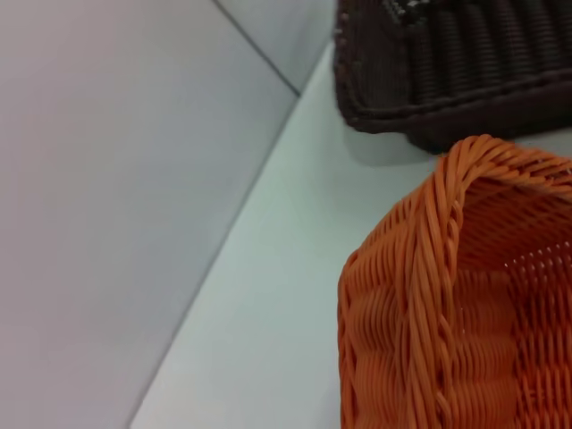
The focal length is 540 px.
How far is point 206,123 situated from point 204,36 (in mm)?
75

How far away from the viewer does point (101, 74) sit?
39.7 centimetres

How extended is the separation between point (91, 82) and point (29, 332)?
0.204 metres

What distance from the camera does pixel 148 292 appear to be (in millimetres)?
518

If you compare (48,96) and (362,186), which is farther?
(362,186)

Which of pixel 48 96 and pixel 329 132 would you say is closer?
pixel 48 96

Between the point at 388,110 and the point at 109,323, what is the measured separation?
30.7cm

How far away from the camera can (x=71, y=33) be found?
0.369m

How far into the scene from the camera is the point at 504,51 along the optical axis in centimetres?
46.9

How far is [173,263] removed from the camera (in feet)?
1.735

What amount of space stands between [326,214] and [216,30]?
0.621 ft

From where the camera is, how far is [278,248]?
53.1 centimetres

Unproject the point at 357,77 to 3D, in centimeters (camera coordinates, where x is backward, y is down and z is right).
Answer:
(-43.8, -11.2, 6.2)

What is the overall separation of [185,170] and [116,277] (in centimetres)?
11.3

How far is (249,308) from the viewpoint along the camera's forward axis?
1.727 feet

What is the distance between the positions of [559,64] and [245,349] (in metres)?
0.364

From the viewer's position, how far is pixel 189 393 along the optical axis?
53.3 centimetres

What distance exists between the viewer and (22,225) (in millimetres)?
402

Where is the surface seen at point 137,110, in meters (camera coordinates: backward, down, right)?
(-0.431, -0.084, -0.112)

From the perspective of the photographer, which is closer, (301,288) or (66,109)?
(66,109)

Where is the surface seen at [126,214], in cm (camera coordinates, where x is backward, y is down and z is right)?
(-46.9, -0.2, -13.2)
